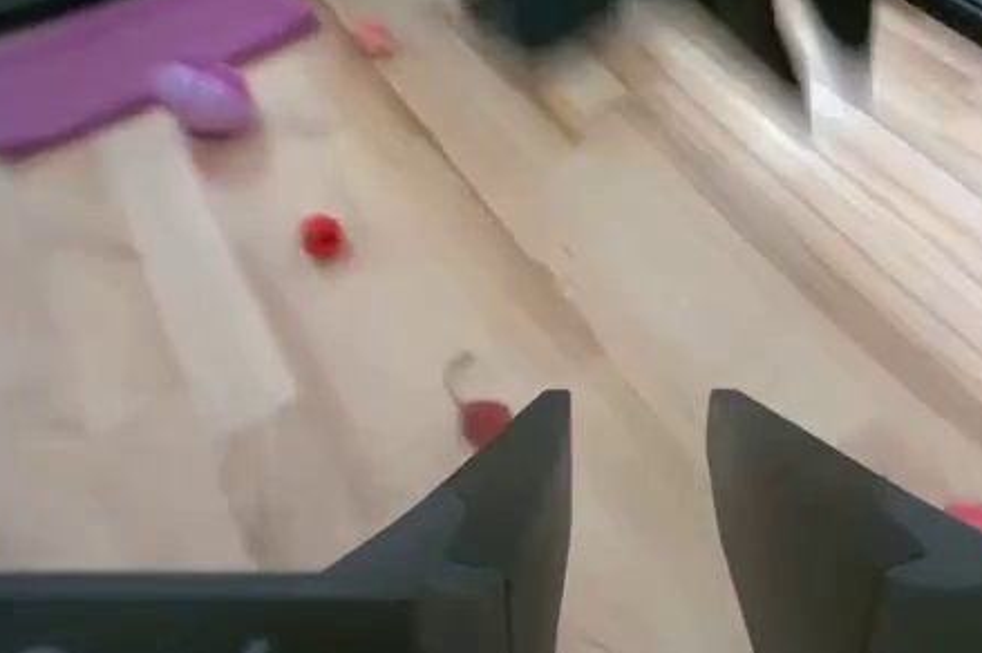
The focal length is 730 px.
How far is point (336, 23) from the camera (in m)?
0.547
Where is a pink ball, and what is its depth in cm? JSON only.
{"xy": [200, 90], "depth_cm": 44.1}
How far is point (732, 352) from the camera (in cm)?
37.2
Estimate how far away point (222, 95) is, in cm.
44.6
